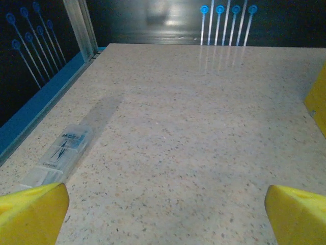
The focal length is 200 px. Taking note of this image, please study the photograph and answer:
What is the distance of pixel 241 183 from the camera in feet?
0.777

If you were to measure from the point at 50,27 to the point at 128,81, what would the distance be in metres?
0.221

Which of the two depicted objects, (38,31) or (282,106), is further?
(38,31)

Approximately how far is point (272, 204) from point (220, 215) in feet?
0.457

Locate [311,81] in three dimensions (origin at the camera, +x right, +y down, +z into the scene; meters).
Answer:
(0.288, -0.079, 0.381)

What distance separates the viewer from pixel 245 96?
1.173ft

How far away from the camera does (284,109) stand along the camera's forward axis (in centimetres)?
32.6

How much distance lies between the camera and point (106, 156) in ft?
0.907

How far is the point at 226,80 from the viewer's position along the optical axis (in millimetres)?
397

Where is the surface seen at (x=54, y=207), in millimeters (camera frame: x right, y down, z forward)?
(-46, 36, 84)

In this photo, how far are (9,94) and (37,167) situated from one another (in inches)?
7.60

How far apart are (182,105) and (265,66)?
0.229 meters

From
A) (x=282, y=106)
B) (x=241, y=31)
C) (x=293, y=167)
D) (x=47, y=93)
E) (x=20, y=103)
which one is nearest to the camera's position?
(x=293, y=167)

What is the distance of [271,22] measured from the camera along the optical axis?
46.4 cm

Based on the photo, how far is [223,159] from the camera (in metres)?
0.262

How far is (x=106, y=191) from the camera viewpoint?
23.8cm

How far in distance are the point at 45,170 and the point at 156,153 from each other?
14.1 centimetres

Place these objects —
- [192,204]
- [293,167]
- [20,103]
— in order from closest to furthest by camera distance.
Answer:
[192,204], [293,167], [20,103]

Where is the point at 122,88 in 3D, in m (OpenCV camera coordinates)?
(-0.081, -0.066, 0.396)

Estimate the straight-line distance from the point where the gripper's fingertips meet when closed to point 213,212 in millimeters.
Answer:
146

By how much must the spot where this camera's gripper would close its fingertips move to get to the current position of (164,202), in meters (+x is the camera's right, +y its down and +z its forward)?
(0.000, 0.057, 0.131)

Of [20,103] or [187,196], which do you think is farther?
[20,103]

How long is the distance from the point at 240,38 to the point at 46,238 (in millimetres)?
550

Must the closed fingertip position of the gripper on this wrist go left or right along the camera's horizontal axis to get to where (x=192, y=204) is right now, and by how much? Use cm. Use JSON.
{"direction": "right", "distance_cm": 3.2}

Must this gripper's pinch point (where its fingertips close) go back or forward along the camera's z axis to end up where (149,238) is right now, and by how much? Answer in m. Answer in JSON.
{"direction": "forward", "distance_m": 0.106}

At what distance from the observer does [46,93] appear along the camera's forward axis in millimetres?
432

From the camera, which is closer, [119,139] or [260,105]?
[119,139]
